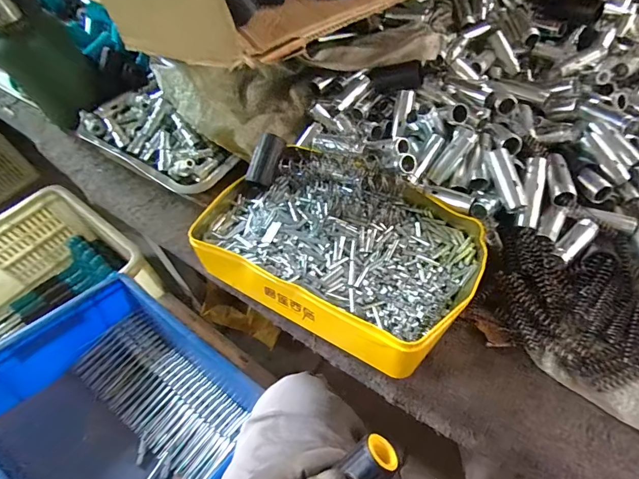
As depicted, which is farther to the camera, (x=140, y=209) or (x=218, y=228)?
(x=140, y=209)

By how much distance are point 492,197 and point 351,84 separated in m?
0.261

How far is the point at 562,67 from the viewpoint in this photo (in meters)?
0.548

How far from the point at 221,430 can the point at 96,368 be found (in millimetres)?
256

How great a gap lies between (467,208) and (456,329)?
0.133m

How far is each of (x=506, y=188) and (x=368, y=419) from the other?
705mm

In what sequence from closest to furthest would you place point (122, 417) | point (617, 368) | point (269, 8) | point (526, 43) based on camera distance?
point (617, 368) → point (269, 8) → point (526, 43) → point (122, 417)

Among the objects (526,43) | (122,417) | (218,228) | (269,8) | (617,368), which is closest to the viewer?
(617,368)

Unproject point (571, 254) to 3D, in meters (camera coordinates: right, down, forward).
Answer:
(0.262, 0.016, 0.384)

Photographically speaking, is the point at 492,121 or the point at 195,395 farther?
the point at 195,395

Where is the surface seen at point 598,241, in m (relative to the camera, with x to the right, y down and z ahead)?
(0.318, 0.002, 0.419)

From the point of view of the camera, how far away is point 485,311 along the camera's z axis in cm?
37.4

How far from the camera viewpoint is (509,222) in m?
0.412

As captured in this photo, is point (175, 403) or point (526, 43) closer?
point (526, 43)

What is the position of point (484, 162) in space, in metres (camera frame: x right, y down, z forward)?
(0.188, -0.088, 0.430)

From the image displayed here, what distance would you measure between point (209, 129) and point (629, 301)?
1.664 feet

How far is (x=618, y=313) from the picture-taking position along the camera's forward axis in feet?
1.180

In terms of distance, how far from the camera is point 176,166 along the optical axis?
0.504 m

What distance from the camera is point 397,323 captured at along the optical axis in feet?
1.243

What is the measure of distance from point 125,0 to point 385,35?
0.332 m

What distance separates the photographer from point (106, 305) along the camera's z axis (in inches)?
27.28

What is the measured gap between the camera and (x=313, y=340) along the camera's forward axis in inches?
15.94

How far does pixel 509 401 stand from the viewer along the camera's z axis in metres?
0.345
